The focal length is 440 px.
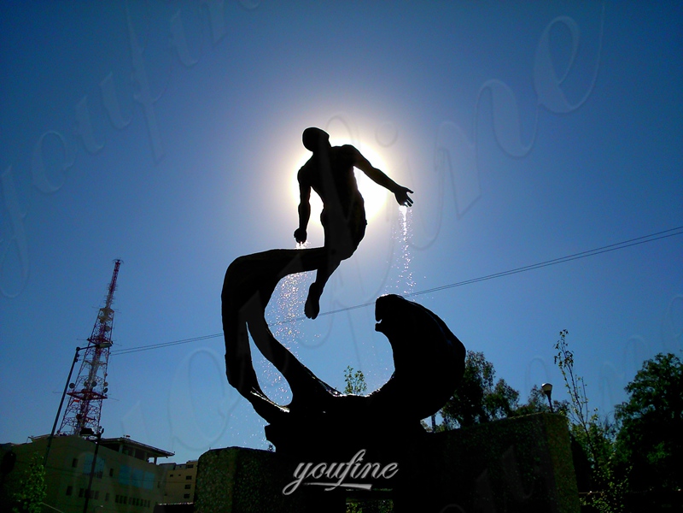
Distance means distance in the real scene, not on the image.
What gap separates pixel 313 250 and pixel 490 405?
32.2 meters

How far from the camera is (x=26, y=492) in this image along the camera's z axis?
1016 inches

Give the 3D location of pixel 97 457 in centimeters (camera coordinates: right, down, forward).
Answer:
(-2256, 1861, 4038)

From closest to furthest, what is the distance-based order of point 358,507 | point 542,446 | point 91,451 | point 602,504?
point 542,446
point 358,507
point 602,504
point 91,451

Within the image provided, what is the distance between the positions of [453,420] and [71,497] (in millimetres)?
33348

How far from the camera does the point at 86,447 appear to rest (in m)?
40.1

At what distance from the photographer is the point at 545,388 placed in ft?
49.6

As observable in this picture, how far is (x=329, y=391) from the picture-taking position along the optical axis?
3914mm

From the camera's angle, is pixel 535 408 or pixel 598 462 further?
pixel 535 408

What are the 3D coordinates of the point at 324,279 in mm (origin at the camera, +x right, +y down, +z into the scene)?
(-176, 239, 4605)

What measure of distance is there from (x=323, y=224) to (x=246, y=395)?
6.03 ft

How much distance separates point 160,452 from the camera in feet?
187

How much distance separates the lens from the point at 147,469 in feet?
165

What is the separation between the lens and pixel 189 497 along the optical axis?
53.3m

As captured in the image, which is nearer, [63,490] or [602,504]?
[602,504]

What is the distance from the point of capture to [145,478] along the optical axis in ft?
162

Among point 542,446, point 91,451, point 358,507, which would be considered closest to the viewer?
point 542,446

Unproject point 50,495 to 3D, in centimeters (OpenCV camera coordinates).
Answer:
(-2418, 1985, 3628)

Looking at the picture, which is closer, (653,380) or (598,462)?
(598,462)

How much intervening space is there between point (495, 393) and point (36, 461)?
32.8 meters

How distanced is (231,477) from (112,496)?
5134 cm

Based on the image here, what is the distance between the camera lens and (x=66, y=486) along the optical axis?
37.2 meters

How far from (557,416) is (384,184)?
2.77 meters
